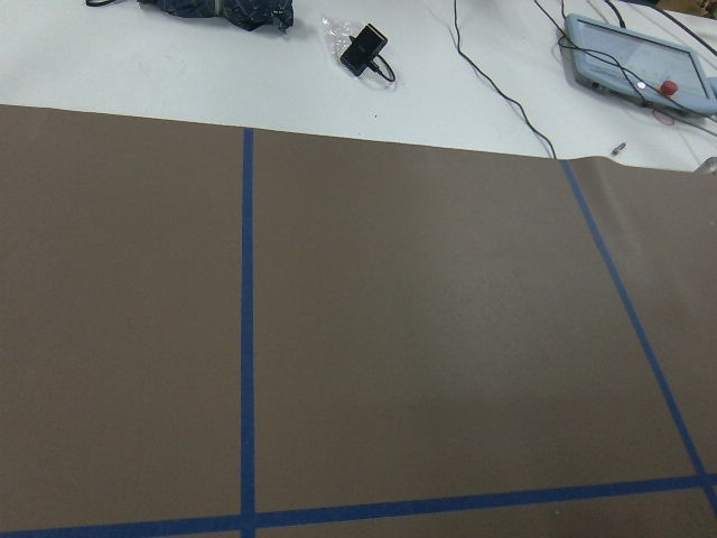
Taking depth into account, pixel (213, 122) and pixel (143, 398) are 43 centimeters apart.
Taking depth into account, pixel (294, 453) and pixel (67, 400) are 17 centimeters apart.
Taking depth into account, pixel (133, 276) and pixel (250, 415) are 16 centimeters apart.
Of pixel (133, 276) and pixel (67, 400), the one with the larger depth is pixel (133, 276).
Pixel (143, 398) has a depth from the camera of 39 centimeters.
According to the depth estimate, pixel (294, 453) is 40 centimeters from the camera.
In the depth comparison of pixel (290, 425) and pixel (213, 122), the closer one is pixel (290, 425).
